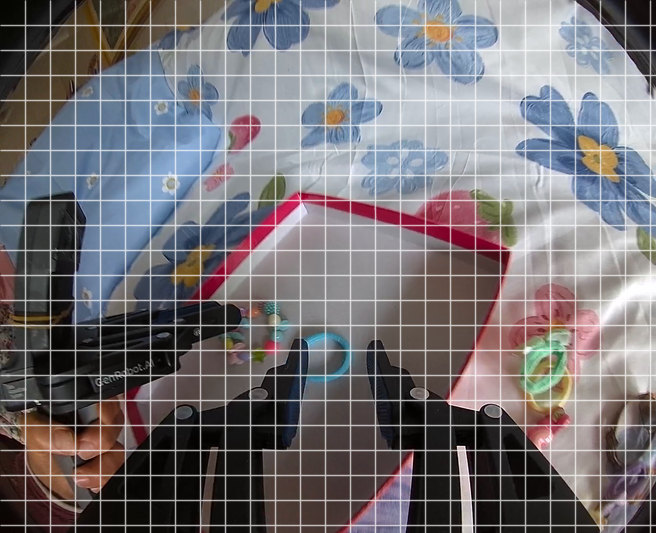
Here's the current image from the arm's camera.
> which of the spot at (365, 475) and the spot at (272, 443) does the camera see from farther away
the spot at (365, 475)
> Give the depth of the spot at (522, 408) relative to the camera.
10.9 cm
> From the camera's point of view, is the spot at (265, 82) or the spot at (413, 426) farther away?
the spot at (265, 82)
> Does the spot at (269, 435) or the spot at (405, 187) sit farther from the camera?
the spot at (405, 187)
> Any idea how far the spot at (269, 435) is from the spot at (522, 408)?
14.8 cm
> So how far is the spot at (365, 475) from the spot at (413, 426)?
7.9 cm
